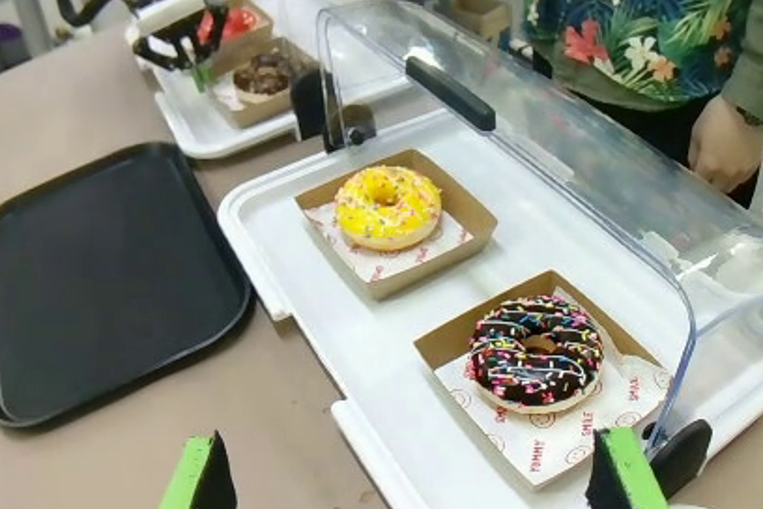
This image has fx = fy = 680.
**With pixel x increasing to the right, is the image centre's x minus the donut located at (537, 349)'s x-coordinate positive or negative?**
Negative.

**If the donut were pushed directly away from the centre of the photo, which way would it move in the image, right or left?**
Right.

